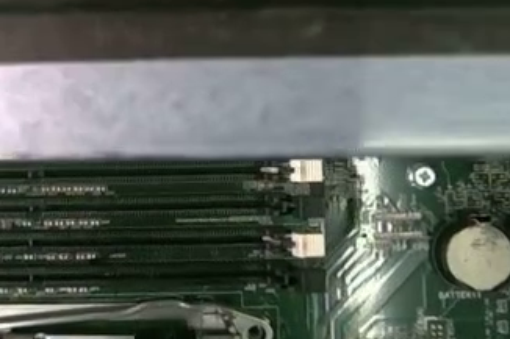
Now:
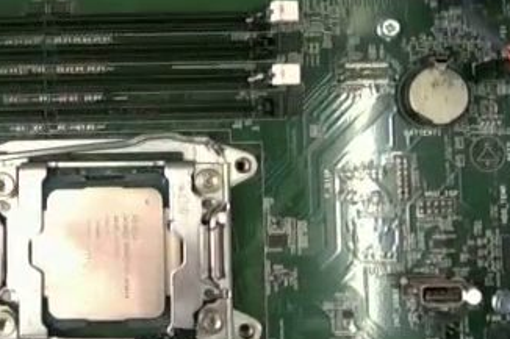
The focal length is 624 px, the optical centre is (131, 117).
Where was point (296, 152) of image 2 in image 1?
[317, 317]
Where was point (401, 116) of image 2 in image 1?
[436, 276]
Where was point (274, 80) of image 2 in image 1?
[294, 250]
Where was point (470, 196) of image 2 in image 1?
out of view
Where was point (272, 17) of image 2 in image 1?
[292, 176]
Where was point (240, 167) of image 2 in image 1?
[253, 337]
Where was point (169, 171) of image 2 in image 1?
out of view
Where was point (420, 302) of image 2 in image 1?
out of view
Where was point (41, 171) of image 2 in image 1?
out of view
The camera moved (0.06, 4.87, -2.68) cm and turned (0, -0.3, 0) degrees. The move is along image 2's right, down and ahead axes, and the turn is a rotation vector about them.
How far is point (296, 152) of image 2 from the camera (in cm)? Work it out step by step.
In image 1: (317, 317)
Lens distortion: small
With the camera's turn undone = (317, 317) rotated by (0, 0.3, 0) degrees = (321, 317)
Shift in y = 317 - 152 = 165 px
Pixels from centre = 317 - 117 = 200 px
Depth = (focal length × move down - pixels from centre × move ahead) / shift = (624 × 4.87 - 200 × (-2.68)) / 165 = (3038.88 - (-536)) / 165 = 3574.88 / 165 = 21.7 cm
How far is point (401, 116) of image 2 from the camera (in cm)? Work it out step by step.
In image 1: (436, 276)
Lens distortion: small
With the camera's turn undone = (436, 276) rotated by (0, 0.3, 0) degrees = (440, 276)
Shift in y = 276 - 116 = 160 px
Pixels from centre = 276 - 117 = 159 px
Depth = (focal length × move down - pixels from centre × move ahead) / shift = (624 × 4.87 - 159 × (-2.68)) / 160 = (3038.88 - (-426.12)) / 160 = 3465 / 160 = 21.7 cm
